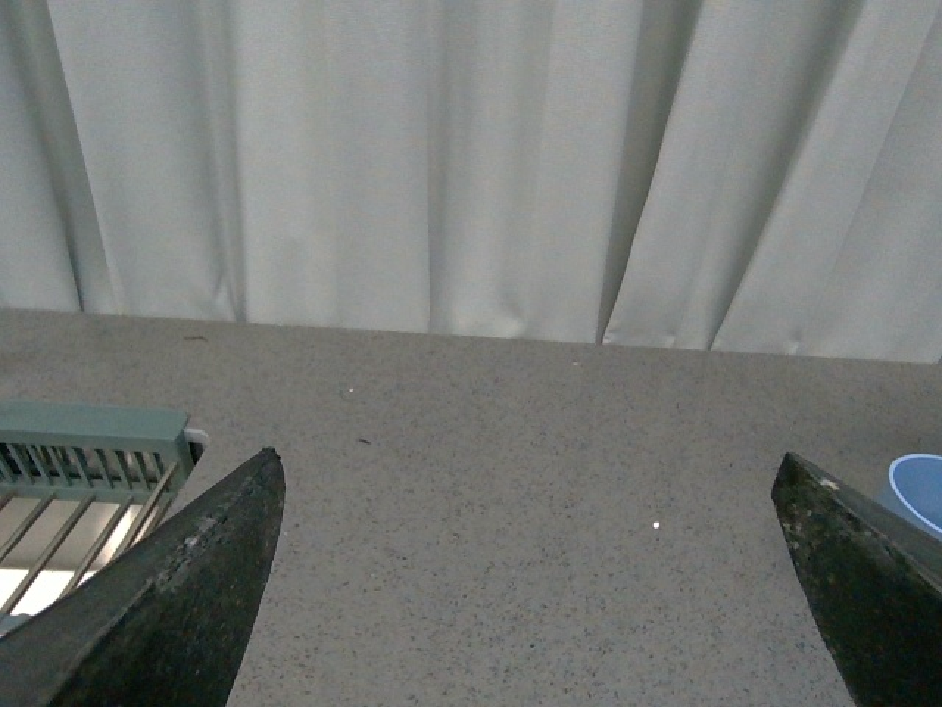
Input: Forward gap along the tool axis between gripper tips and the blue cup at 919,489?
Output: 0.213 meters
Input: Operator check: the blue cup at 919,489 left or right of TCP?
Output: right
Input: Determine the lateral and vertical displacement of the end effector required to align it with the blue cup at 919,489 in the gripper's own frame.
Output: 0.288 meters to the right, 0.195 meters down
